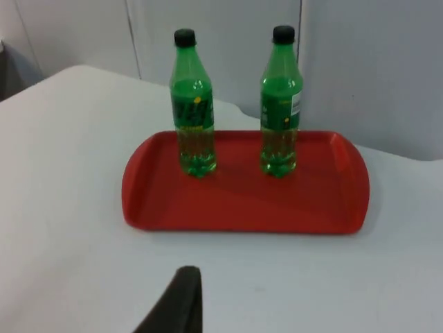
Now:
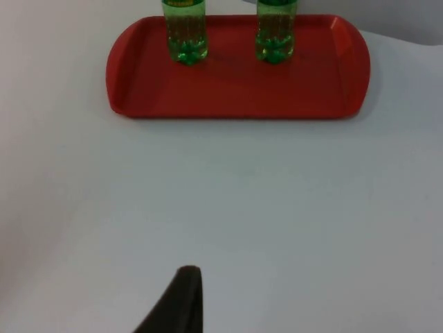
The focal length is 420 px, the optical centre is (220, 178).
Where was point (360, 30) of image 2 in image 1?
[358, 146]
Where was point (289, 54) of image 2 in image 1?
[292, 169]
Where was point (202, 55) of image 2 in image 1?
[211, 169]
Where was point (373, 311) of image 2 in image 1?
out of view
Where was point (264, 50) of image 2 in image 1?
[269, 165]
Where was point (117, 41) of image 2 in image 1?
[133, 156]
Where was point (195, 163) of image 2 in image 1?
[204, 278]
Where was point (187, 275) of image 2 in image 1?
on the gripper
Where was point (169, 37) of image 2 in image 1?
[181, 153]
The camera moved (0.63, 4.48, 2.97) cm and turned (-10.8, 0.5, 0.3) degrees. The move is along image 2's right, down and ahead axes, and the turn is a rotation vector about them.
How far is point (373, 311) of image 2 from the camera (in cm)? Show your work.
In image 1: out of view, so can't triangulate
Estimated depth ≈ 40.2 cm
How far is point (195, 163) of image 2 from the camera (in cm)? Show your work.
In image 1: (204, 278)
Lens distortion: small
With the camera's turn undone = (204, 278) rotated by (10.8, -0.5, -0.3) degrees = (201, 197)
Parallax in y = 197 − 163 = 34 px
Pixels from centre = 197 − 178 = 19 px
Depth = (focal length × move down − pixels from centre × move ahead) / parallax = (420 × 4.48 − 19 × 2.97) / 34 = (1881.6 − 56.43) / 34 = 1825.17 / 34 = 53.7 cm
